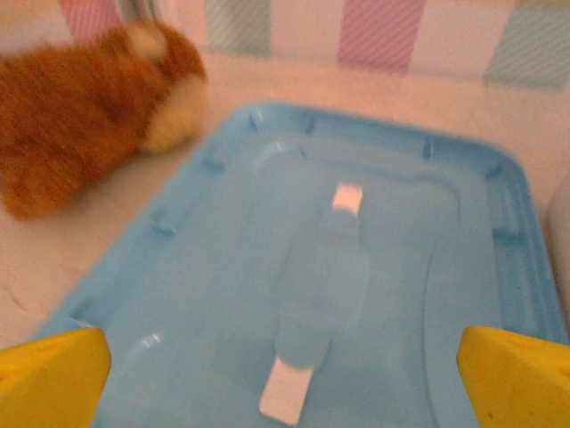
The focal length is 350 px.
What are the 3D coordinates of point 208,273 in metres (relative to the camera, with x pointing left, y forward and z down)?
(0.042, 0.209, 0.035)

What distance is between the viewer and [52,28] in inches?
13.38

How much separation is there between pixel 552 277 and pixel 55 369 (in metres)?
0.242

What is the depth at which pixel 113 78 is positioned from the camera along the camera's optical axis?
0.754ft

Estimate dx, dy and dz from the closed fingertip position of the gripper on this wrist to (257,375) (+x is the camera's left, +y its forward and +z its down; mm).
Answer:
(11, 75, 42)

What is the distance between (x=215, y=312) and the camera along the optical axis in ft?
0.626

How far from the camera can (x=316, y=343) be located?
0.179 m

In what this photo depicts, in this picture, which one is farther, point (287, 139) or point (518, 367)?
point (287, 139)

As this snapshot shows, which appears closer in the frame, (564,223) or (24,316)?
(24,316)

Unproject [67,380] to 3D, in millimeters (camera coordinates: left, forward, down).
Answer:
(47, 77, 37)

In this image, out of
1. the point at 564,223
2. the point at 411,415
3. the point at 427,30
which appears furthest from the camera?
the point at 427,30

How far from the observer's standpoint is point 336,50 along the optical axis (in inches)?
16.97

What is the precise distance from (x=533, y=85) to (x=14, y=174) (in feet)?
1.678

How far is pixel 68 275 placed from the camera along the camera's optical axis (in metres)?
0.209

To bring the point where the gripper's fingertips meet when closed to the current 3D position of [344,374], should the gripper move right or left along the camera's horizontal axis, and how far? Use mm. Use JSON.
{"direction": "right", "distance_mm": 30}

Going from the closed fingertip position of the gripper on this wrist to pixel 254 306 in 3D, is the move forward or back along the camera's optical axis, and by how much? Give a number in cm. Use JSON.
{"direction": "forward", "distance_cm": 10.1}

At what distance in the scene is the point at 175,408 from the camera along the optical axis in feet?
0.513

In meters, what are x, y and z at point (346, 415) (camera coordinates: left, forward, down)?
(-0.030, 0.156, 0.090)

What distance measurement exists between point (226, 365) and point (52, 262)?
0.132 m

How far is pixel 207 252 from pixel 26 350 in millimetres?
143

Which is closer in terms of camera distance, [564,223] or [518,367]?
[518,367]

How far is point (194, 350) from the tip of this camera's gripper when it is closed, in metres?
0.099

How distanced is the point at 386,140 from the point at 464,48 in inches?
7.51

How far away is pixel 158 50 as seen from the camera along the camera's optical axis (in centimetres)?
25.4

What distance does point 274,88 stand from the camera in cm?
38.8

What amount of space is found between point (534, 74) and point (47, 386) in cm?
51.0

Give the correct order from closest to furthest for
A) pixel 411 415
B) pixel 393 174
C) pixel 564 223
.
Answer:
pixel 411 415, pixel 564 223, pixel 393 174
